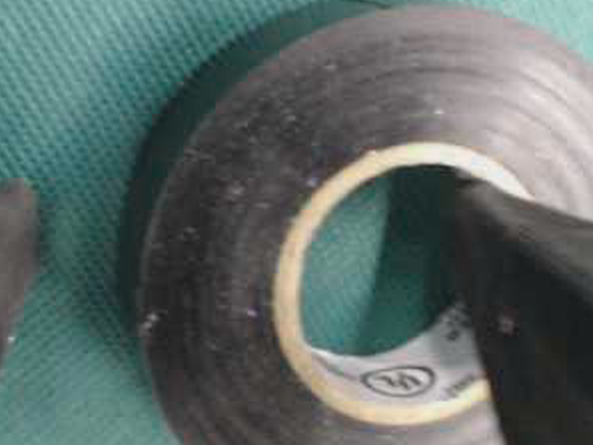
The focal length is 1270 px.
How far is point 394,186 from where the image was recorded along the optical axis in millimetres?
174

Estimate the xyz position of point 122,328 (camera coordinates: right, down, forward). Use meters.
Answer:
(-0.023, 0.014, 0.169)

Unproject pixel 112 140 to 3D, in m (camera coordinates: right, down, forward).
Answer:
(-0.024, -0.011, 0.163)

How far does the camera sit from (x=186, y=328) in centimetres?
15.3

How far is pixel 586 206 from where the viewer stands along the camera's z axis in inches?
6.52

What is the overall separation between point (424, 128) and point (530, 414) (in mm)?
36

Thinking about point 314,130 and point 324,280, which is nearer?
point 314,130

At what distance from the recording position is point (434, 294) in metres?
0.180

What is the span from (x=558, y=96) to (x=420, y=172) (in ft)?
0.075

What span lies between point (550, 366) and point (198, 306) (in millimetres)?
41

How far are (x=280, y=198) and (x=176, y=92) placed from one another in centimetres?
2.2

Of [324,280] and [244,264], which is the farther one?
[324,280]

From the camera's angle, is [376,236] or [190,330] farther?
[376,236]

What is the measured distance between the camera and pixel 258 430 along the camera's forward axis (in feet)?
0.523

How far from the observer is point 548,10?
0.178 metres

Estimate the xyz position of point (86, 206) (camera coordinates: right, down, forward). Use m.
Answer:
(-0.027, -0.002, 0.164)

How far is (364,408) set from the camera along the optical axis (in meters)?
0.163

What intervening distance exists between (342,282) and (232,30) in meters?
0.038

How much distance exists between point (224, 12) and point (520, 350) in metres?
0.057

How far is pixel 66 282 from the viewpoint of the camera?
165 mm

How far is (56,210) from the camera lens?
163 millimetres
